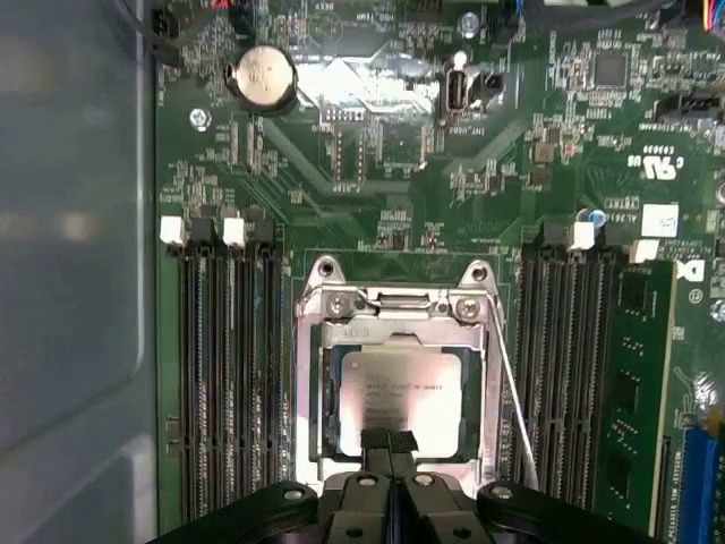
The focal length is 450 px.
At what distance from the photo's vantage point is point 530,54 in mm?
161

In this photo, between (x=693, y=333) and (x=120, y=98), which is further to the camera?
(x=693, y=333)

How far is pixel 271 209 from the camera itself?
164mm

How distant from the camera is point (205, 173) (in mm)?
163

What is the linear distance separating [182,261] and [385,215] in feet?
0.247

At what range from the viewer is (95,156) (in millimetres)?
131

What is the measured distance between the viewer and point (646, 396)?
0.470 feet

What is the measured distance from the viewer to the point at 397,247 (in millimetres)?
164

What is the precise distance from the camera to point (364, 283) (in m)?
0.165

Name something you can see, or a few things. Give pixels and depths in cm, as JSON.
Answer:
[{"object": "cpu", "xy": [399, 387], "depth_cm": 16.2}, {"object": "thin socket lever", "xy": [512, 391], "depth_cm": 16.8}, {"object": "green memory stick", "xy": [634, 387], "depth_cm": 14.9}]

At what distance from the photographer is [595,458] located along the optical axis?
16.9cm

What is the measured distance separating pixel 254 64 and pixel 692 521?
0.235 metres

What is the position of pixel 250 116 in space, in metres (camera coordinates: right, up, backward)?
(-0.040, 0.058, -0.162)

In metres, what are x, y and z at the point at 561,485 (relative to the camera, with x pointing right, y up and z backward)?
(0.076, -0.080, -0.170)

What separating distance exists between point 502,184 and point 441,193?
0.023 meters

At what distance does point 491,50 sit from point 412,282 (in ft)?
0.290
